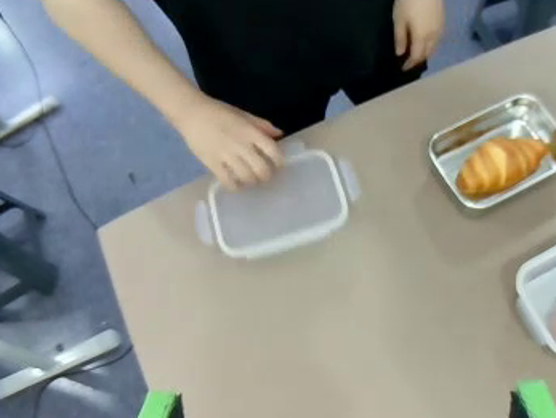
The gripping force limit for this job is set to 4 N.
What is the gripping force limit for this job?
The gripping force limit is 4 N.
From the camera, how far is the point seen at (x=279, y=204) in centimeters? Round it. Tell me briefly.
It's 80 cm away.
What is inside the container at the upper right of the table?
A croissant-like pastry
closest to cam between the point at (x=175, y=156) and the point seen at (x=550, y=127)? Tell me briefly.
the point seen at (x=550, y=127)
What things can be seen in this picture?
There is a table with a metal tray, a pastry, a clear lid-like item with a white rim and part of another white-rimmed container, along with a person, a blue floor, a cable and green-tipped gripper fingers.
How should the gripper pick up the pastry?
Grip it gently around its sides so it doesn't get crushed.
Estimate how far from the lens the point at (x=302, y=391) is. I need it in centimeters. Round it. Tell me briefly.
71 cm from the camera.
